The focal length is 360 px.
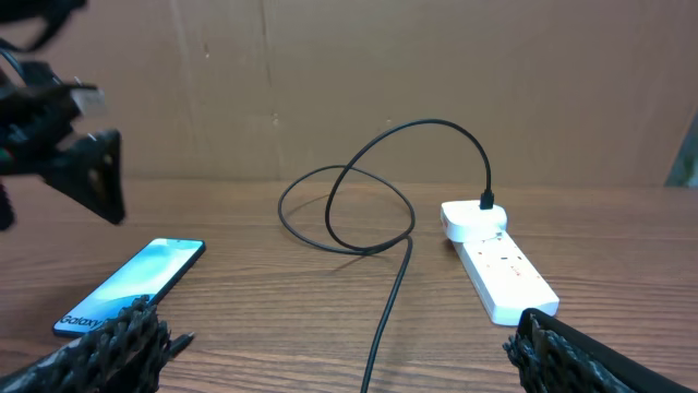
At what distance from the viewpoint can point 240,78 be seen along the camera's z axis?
0.57m

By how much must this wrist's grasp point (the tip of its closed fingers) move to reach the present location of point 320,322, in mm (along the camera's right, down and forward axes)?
(-24, 86, 242)

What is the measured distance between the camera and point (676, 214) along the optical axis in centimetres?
49.9

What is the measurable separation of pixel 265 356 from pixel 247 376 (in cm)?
2.2

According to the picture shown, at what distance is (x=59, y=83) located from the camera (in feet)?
0.96

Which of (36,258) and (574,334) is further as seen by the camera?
(36,258)

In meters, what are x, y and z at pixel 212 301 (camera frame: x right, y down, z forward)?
(-0.139, 0.111, 0.366)

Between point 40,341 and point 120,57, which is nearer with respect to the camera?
point 40,341

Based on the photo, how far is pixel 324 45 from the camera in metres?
0.54

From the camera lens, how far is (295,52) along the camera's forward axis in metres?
0.55

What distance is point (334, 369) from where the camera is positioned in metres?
0.29

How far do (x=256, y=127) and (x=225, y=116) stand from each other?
0.06 metres

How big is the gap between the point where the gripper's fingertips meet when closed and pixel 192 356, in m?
0.27

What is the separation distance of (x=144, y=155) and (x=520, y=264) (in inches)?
25.31

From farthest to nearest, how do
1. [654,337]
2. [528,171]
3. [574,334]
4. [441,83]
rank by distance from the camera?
1. [528,171]
2. [441,83]
3. [654,337]
4. [574,334]

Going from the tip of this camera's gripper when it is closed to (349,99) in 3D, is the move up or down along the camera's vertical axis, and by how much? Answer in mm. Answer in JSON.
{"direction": "up", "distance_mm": 189}

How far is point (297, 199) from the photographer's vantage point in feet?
1.88

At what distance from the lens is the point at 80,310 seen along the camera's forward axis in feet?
1.14

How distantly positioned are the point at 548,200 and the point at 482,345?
333 millimetres

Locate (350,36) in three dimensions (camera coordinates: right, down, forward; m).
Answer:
(0.007, -0.238, 0.531)

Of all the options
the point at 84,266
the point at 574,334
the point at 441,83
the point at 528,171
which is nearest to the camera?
the point at 574,334

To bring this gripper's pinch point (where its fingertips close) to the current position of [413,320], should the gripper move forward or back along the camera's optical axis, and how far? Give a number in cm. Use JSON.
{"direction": "forward", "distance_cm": 24.2}

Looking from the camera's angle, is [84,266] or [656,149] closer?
[84,266]

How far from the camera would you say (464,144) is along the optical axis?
23.17 inches

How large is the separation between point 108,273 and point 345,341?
0.30 meters

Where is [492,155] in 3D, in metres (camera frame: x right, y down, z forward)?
(0.245, -0.066, 0.590)

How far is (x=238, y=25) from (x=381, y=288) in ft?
1.45
